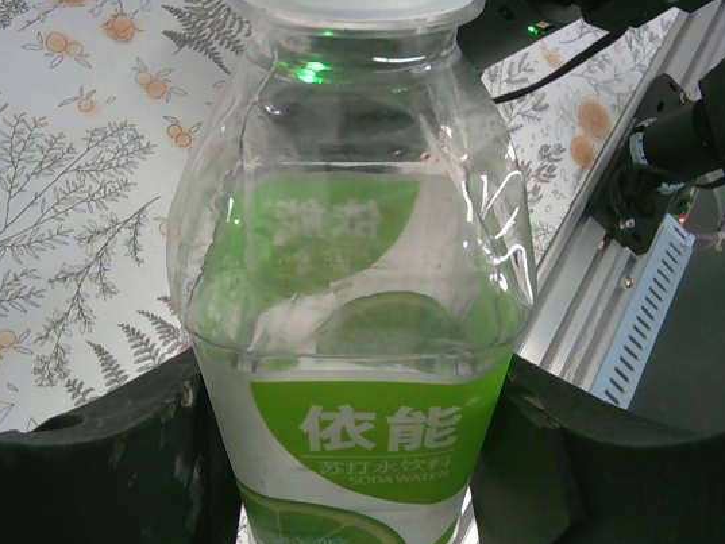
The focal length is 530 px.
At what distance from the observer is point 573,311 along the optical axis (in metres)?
0.431

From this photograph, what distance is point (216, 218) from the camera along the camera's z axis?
7.8 centimetres

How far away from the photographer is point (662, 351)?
46.4 cm

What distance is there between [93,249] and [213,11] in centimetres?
18.2

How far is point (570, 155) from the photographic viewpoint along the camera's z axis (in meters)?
0.465

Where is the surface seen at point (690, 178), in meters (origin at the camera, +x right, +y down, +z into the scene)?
(0.290, -0.083, 0.469)

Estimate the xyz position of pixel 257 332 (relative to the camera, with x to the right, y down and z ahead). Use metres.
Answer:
(-0.015, 0.009, 0.076)

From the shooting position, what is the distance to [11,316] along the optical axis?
27.3 centimetres

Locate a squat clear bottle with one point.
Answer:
(355, 339)

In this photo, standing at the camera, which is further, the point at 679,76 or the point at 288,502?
the point at 679,76

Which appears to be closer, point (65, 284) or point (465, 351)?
point (465, 351)

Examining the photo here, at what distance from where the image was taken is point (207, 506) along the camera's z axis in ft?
0.321

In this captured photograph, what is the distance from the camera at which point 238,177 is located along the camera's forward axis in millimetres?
77

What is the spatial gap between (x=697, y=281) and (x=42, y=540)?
566 millimetres

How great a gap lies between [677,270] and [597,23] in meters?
0.397

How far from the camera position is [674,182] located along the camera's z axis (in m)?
0.480
